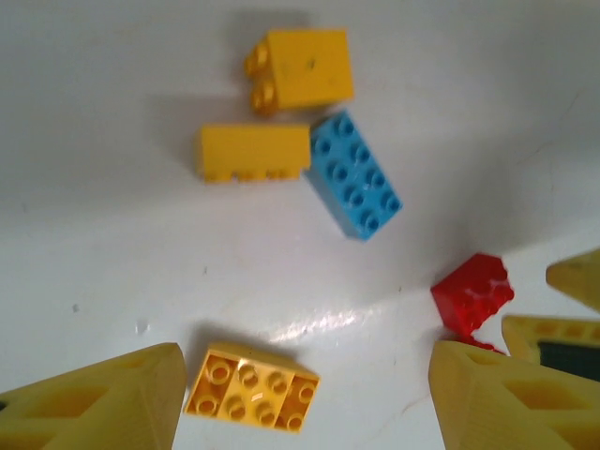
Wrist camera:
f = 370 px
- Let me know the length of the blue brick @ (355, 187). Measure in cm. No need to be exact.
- ~6cm
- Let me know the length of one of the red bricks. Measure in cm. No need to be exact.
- ~5cm
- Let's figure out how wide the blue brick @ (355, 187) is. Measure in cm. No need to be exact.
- ~3cm
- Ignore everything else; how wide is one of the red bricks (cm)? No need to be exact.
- ~3cm
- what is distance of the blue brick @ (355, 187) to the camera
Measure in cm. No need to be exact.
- ~19cm
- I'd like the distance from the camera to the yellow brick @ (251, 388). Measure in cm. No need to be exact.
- ~18cm
